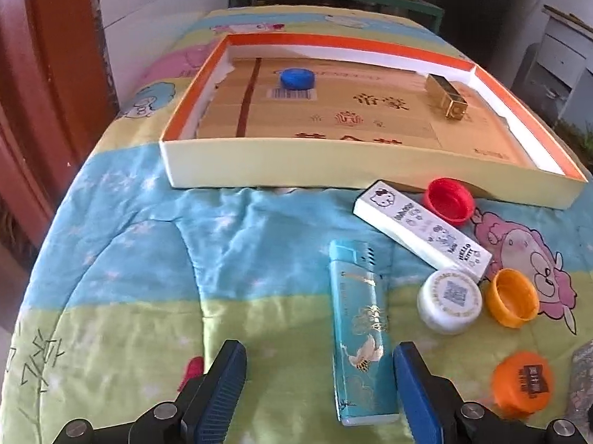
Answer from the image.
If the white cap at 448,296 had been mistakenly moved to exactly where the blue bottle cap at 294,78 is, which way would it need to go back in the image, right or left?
right

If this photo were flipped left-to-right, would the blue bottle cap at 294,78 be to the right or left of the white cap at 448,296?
right

